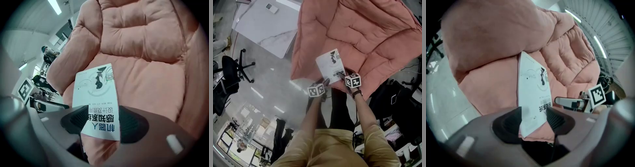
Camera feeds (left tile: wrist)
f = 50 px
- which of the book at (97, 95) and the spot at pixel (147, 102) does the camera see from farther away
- the book at (97, 95)
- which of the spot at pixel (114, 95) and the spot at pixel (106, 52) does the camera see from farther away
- the spot at pixel (106, 52)
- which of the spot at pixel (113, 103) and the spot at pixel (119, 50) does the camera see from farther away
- the spot at pixel (119, 50)
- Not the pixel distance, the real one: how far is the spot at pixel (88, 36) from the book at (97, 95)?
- ~29.6 centimetres
